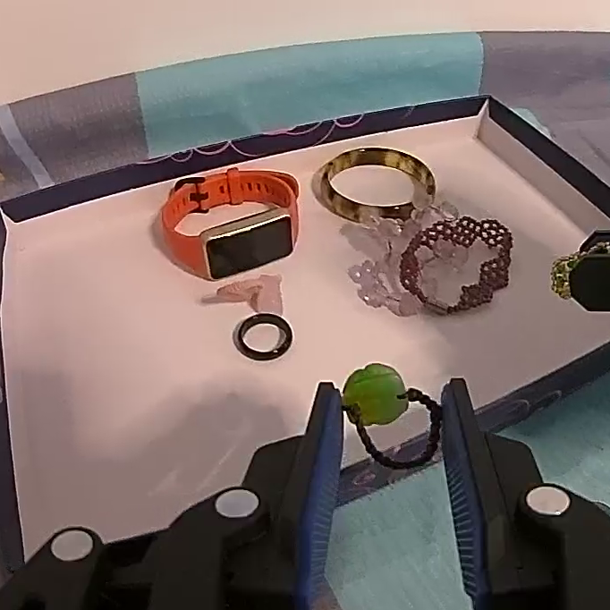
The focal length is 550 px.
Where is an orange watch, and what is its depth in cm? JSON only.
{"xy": [241, 244], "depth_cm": 23.3}
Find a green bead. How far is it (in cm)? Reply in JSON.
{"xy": [375, 390], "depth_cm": 12.2}
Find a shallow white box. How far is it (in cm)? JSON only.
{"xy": [122, 402], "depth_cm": 18.7}
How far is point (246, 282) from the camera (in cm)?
23.3
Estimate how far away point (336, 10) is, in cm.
34.7
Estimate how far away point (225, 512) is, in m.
0.076
